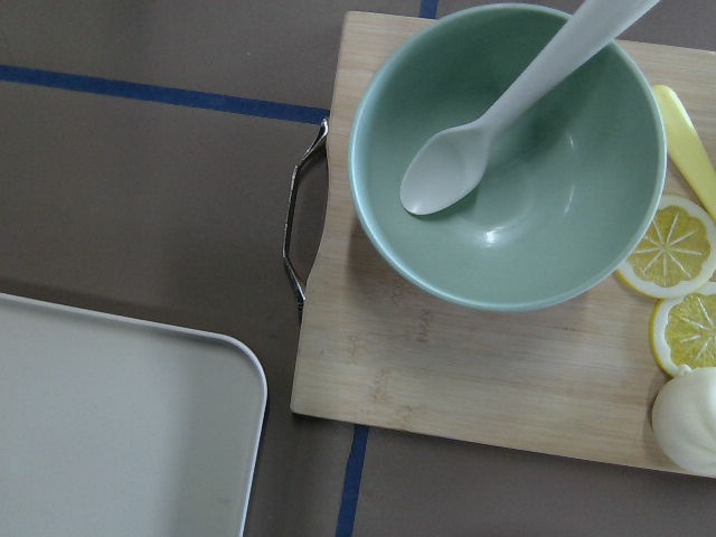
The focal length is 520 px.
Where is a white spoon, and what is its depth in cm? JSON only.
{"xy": [449, 167], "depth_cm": 26.5}
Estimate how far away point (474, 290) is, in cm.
24.0
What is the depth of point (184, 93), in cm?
32.1
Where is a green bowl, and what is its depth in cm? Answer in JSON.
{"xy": [561, 209], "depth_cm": 26.2}
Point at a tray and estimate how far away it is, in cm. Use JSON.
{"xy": [132, 418], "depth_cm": 32.4}
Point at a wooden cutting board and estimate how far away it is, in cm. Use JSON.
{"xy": [563, 379], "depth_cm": 29.6}
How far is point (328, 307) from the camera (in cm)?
30.4
